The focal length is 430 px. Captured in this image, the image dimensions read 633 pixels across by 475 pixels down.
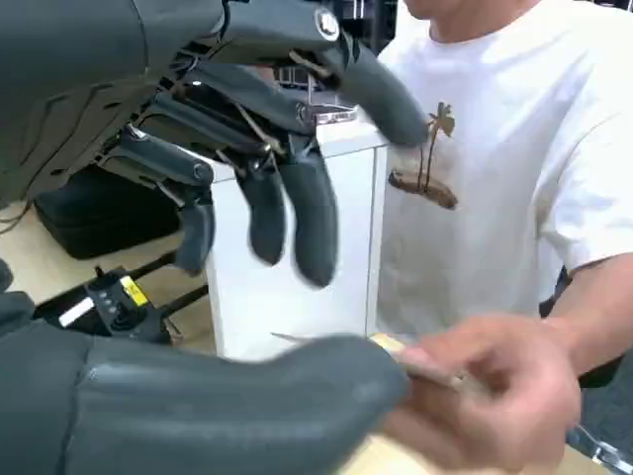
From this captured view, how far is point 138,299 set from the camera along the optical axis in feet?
1.566

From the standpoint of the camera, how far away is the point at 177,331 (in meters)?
0.524

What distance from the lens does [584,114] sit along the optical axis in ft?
1.573

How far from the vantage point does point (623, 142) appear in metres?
0.440

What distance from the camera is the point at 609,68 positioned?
1.540 feet

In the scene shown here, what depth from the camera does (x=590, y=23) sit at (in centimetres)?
48.8

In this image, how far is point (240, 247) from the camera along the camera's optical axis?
1.224 feet

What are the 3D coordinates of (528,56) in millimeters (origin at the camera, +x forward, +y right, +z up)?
(516, 251, 214)

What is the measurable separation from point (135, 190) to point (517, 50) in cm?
64.2

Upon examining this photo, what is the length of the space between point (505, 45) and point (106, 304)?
559 mm

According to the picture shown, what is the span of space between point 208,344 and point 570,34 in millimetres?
552

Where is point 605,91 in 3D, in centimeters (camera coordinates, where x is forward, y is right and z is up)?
(46.6, 30.9, 15.6)

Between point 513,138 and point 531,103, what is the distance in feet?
0.143

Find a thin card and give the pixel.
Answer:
[440,376]

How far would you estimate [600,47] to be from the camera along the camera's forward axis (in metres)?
0.479
